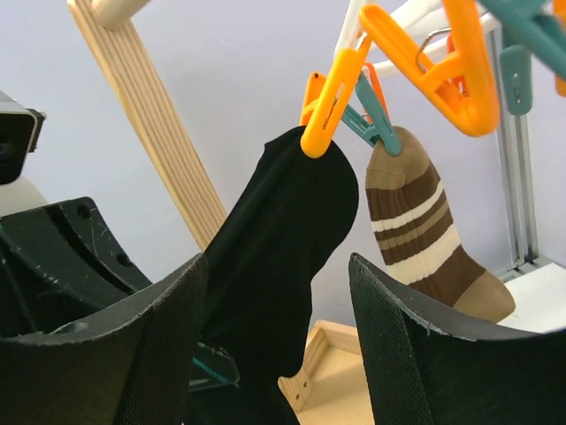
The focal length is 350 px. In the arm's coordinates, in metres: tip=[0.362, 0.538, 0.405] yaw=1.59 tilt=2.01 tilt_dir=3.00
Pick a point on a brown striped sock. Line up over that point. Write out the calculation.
Brown striped sock: pixel (403, 199)
Going straight down, the gripper lands at: (303, 327)
Error right in the image ≈ 0.082 m
Error up in the image ≈ 0.101 m
Image right, in the arm's axes = (cos(yaw), sin(yaw)) = (cos(1.59), sin(1.59)) = (-0.019, 1.000)
Image up, in the arm's axes = (-sin(yaw), cos(yaw)) = (-1.000, -0.019)
Move = error right × image right + error up × image up = 0.082 × (-0.019, 1.000) + 0.101 × (-1.000, -0.019) = (-0.103, 0.080) m
Target = tip + move = (0.362, 0.538) + (-0.103, 0.080) = (0.259, 0.618) m
Length of the move = √((-0.103)² + 0.080²) = 0.130 m
Lined up to begin with (within 0.02 m)? 0.130 ≥ 0.02, so no
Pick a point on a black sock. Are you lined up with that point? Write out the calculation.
Black sock: pixel (294, 212)
Going straight down, the gripper lands at: (303, 327)
Error right in the image ≈ 0.012 m, ignoring height (the point only appears left of the landing spot because of the viewpoint)
Error up in the image ≈ 0.025 m
Image right, in the arm's axes = (cos(yaw), sin(yaw)) = (cos(1.59), sin(1.59)) = (-0.019, 1.000)
Image up, in the arm's axes = (-sin(yaw), cos(yaw)) = (-1.000, -0.019)
Move = error right × image right + error up × image up = 0.012 × (-0.019, 1.000) + 0.025 × (-1.000, -0.019) = (-0.025, 0.012) m
Target = tip + move = (0.362, 0.538) + (-0.025, 0.012) = (0.337, 0.550) m
Length of the move = √((-0.025)² + 0.012²) = 0.028 m
Lined up (within 0.02 m)? 0.028 ≥ 0.02, so no
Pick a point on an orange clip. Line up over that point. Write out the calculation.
Orange clip: pixel (323, 112)
Going straight down, the gripper lands at: (303, 327)
Error right in the image ≈ 0.039 m
Error up in the image ≈ 0.032 m
Image right, in the arm's axes = (cos(yaw), sin(yaw)) = (cos(1.59), sin(1.59)) = (-0.019, 1.000)
Image up, in the arm's axes = (-sin(yaw), cos(yaw)) = (-1.000, -0.019)
Move = error right × image right + error up × image up = 0.039 × (-0.019, 1.000) + 0.032 × (-1.000, -0.019) = (-0.033, 0.038) m
Target = tip + move = (0.362, 0.538) + (-0.033, 0.038) = (0.329, 0.576) m
Length of the move = √((-0.033)² + 0.038²) = 0.050 m
Lined up to begin with (within 0.02 m)? 0.050 ≥ 0.02, so no
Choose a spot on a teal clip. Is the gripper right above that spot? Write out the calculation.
Teal clip: pixel (380, 128)
Going straight down, the gripper lands at: (303, 327)
Error right in the image ≈ 0.078 m
Error up in the image ≈ 0.108 m
Image right, in the arm's axes = (cos(yaw), sin(yaw)) = (cos(1.59), sin(1.59)) = (-0.019, 1.000)
Image up, in the arm's axes = (-sin(yaw), cos(yaw)) = (-1.000, -0.019)
Move = error right × image right + error up × image up = 0.078 × (-0.019, 1.000) + 0.108 × (-1.000, -0.019) = (-0.109, 0.076) m
Target = tip + move = (0.362, 0.538) + (-0.109, 0.076) = (0.253, 0.614) m
Length of the move = √((-0.109)² + 0.076²) = 0.133 m
Lined up (within 0.02 m)? 0.133 ≥ 0.02, so no
